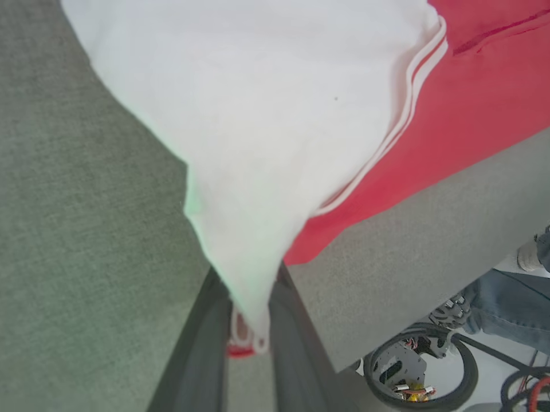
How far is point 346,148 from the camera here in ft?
0.472

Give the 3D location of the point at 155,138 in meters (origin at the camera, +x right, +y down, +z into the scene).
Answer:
(-0.047, -0.027, 0.106)

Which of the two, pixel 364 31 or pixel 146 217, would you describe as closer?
pixel 146 217

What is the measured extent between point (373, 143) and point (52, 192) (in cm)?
14.9

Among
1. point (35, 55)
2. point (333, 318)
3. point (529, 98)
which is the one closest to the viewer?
point (35, 55)

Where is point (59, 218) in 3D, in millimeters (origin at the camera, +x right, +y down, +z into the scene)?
(-81, 5, 98)

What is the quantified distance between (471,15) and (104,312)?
27.0 cm

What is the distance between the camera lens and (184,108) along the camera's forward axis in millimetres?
107

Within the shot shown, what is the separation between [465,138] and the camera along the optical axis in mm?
192

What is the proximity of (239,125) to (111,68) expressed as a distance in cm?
5.3

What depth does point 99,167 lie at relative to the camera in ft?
0.331

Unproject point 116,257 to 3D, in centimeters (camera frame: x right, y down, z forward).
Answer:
(-6.5, 2.1, 10.9)

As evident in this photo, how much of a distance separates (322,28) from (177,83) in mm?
73

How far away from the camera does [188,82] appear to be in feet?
0.346

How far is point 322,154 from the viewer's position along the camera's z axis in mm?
138

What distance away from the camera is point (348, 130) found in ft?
0.471

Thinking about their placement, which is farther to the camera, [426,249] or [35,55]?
[426,249]

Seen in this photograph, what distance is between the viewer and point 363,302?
0.589 feet

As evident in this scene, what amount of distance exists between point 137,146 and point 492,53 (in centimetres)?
23.8

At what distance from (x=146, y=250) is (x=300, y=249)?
0.243 feet

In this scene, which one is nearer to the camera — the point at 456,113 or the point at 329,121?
the point at 329,121

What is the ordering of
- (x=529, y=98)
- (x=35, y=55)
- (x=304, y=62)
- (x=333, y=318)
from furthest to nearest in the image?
(x=529, y=98) → (x=333, y=318) → (x=304, y=62) → (x=35, y=55)

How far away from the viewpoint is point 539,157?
0.253 metres
